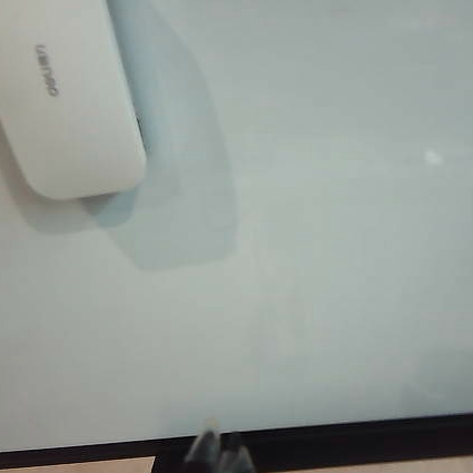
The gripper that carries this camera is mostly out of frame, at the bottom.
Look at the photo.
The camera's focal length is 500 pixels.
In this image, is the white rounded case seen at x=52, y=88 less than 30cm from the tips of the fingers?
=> Yes.
